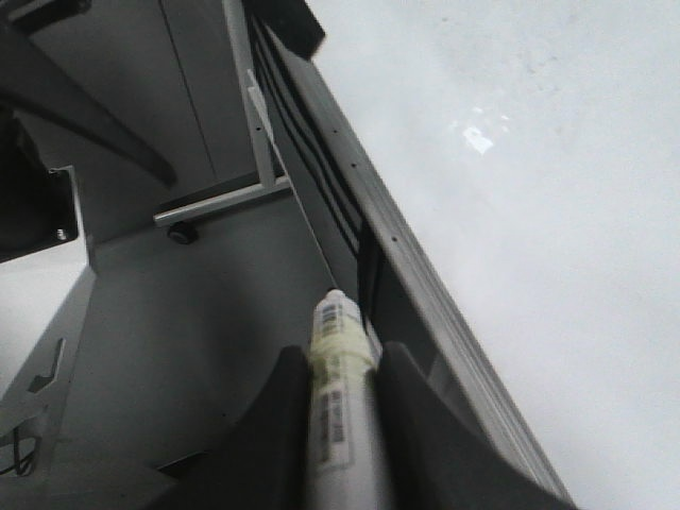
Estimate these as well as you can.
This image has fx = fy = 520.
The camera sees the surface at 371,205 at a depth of 32 cm.
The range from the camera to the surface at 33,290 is 41 cm.
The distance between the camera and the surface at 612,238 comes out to 23 cm.
